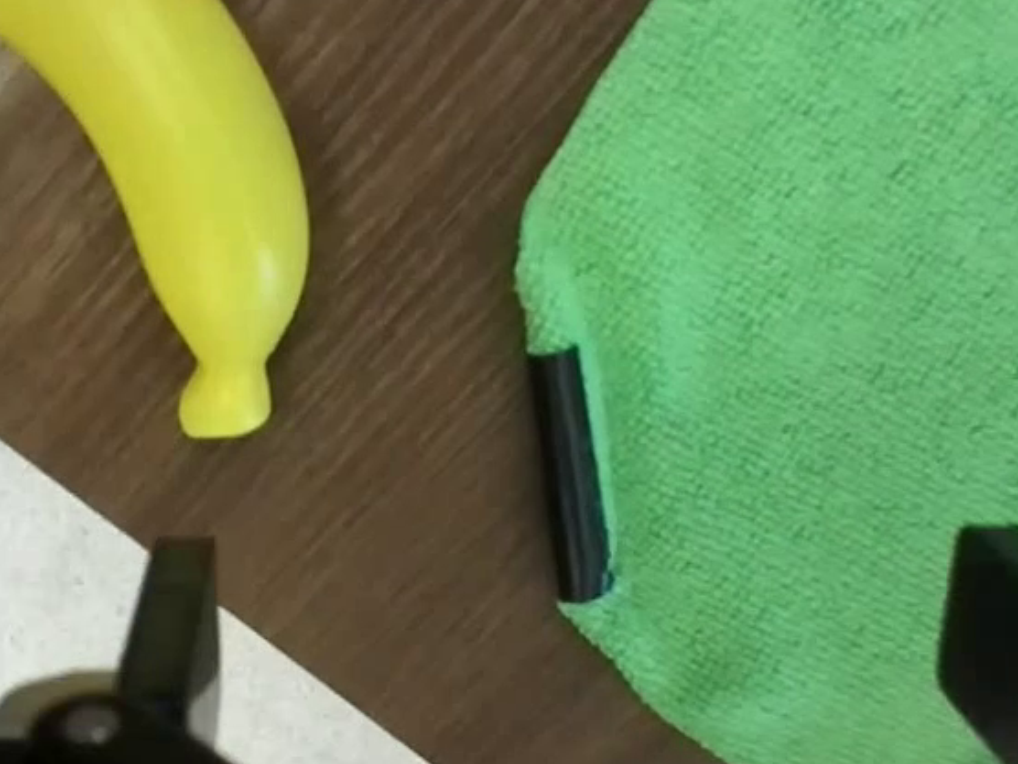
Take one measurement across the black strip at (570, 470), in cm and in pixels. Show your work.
True size ≈ 4.9 cm
Edge pixels: (554, 350), (589, 601)
Size in the image = sqrt((589 - 554)^2 + (601 - 350)^2) = 253 px
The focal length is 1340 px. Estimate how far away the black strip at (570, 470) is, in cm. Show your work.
Depth = focal length * true size / size in the image = 1340 * 4.9 / 253 = 26.0 cm
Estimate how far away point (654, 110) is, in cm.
23.0
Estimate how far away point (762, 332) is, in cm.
24.2
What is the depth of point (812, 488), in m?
0.251
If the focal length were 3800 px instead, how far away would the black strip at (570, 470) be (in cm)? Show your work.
Depth = focal length * true size / size in the image = 3800 * 4.9 / 253 = 73.6 cm
